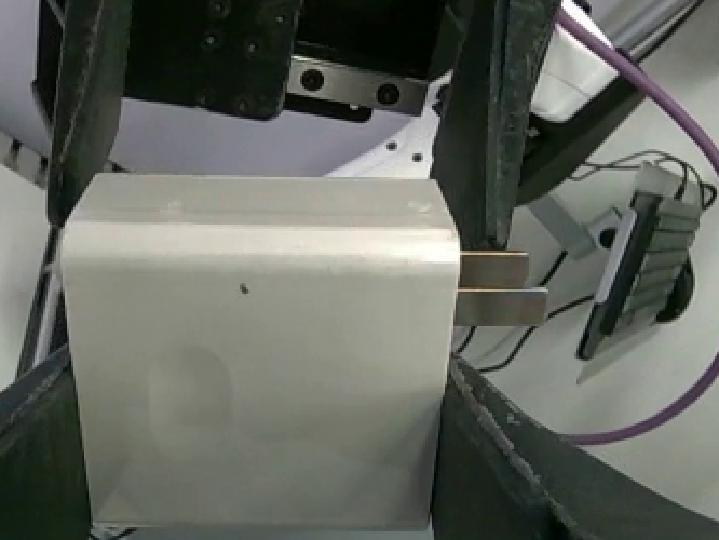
How far from the camera would you say the surface at (324,355) is? Roughly is fine. Write numbers in words. Answer: twelve centimetres
How far from the camera would you say the surface at (283,271) is? Roughly is fine. Write numbers in words. Answer: twelve centimetres
How far from the camera would you say the surface at (543,370) is? Roughly is fine. Write numbers in words. Answer: one hundred twenty-seven centimetres
How far from the camera would you say the surface at (709,176) is? Roughly is fine. Write numbers in words. Answer: one hundred four centimetres
How far from the camera would you say the surface at (443,478) is? Roughly is fine. Write numbers in words. Answer: thirteen centimetres
